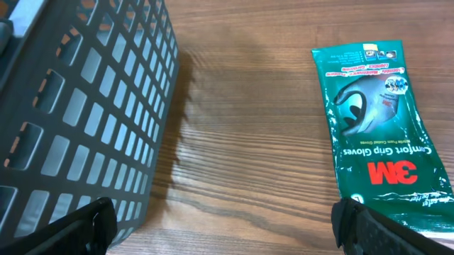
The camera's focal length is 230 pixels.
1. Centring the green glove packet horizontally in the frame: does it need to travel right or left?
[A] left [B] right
A
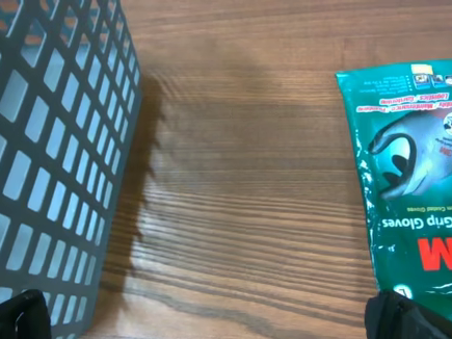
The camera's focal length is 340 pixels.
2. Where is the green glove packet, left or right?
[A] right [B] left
A
